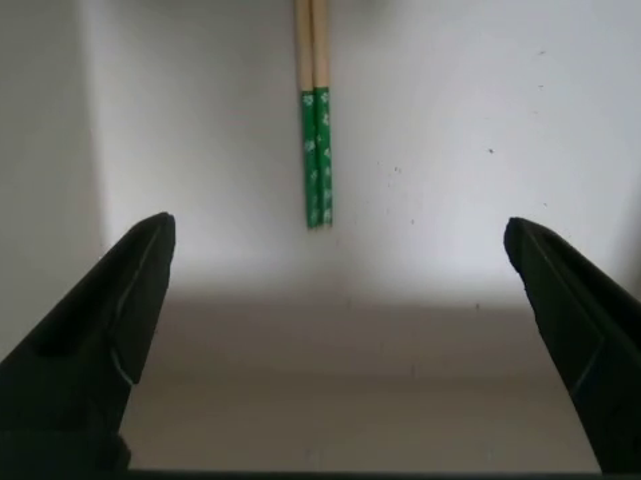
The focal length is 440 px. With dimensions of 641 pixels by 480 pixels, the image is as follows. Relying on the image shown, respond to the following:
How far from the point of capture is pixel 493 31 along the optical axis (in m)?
0.213

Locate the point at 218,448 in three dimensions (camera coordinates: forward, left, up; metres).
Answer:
(0.237, 0.056, -0.115)

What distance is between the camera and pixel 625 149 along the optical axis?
0.786ft

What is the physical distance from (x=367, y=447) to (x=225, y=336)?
0.107 meters

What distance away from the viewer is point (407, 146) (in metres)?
0.233

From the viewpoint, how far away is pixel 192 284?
0.848 ft

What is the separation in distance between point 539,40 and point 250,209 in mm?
171

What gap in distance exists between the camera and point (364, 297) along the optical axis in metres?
0.268

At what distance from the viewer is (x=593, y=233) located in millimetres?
258

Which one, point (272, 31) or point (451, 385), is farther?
point (451, 385)

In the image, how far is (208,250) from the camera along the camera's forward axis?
25.1cm

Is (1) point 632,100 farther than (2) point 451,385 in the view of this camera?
No

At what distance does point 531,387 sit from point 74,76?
1.086ft

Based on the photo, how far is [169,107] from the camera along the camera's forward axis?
0.218m

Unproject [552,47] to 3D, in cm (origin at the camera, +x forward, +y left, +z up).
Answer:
(21.7, -11.5, 9.6)

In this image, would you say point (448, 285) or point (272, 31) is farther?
point (448, 285)

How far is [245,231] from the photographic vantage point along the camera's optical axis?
248 millimetres

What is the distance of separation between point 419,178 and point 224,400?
0.179 metres

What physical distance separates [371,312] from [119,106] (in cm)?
18.3

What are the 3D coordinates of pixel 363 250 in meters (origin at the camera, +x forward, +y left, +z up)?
(0.256, -0.025, -0.006)

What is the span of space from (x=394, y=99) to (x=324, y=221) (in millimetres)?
74
